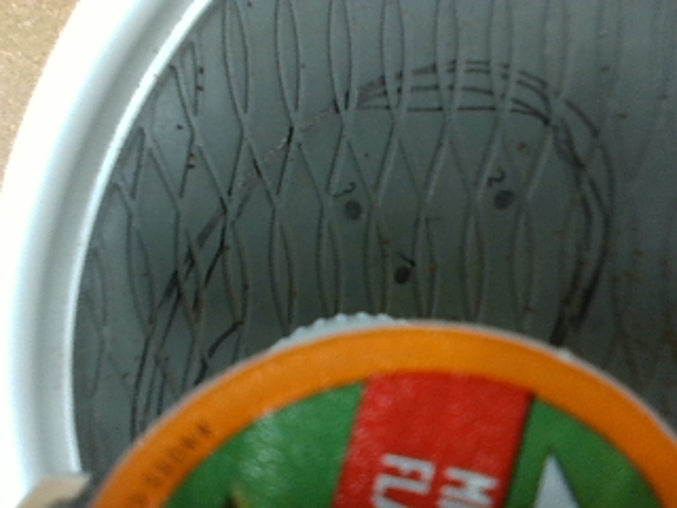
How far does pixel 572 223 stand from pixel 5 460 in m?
0.130

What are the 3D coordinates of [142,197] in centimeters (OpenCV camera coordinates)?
(-4.3, -1.1, 13.4)

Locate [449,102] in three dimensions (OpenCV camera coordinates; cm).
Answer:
(1.9, -2.9, 12.4)

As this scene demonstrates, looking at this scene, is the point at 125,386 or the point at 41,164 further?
the point at 125,386

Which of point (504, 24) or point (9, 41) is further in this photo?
point (9, 41)

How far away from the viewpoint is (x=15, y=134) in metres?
0.312

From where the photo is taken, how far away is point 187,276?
13.8cm

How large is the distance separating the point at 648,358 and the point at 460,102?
0.218 feet

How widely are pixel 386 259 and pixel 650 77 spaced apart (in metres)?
0.060

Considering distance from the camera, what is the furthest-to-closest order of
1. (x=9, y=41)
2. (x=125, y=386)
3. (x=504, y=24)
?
1. (x=9, y=41)
2. (x=125, y=386)
3. (x=504, y=24)

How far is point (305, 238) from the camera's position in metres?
0.134

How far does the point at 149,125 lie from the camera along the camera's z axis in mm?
130

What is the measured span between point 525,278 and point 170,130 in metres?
0.078

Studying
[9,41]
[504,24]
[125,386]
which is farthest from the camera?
[9,41]

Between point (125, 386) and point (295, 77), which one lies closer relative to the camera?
point (295, 77)

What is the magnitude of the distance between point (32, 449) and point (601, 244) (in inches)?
5.09

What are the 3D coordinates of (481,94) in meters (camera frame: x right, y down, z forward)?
(0.025, -0.030, 0.124)

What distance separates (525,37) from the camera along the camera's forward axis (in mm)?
120

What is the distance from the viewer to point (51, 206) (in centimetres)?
12.8

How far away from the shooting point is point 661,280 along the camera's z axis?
13.1 cm

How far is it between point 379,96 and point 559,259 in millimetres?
49

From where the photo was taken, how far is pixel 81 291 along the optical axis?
140 millimetres

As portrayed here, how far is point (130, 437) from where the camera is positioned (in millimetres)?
149
